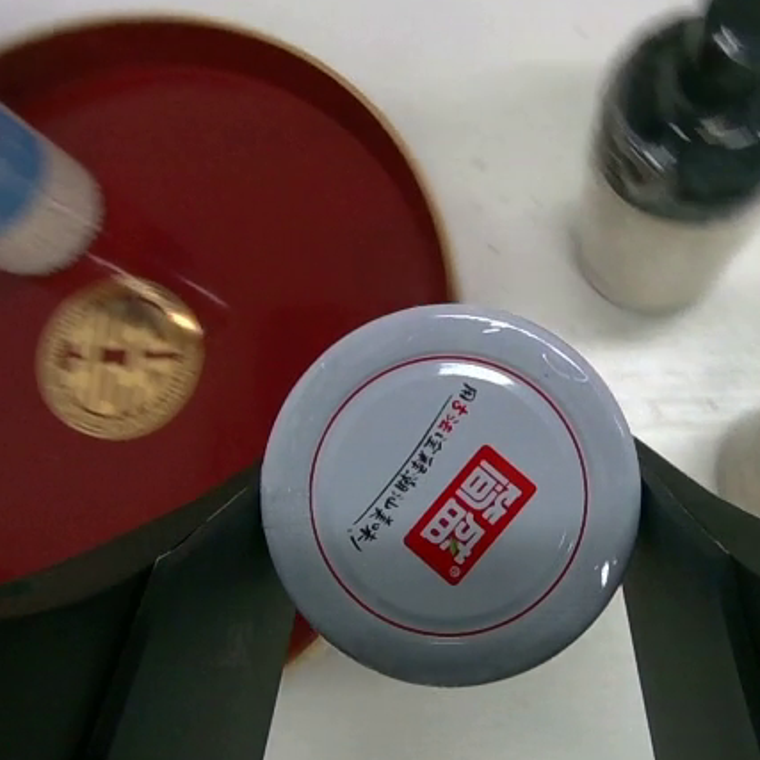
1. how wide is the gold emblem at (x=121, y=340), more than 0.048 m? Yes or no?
yes
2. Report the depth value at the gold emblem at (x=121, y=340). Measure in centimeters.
About 30.1 cm.
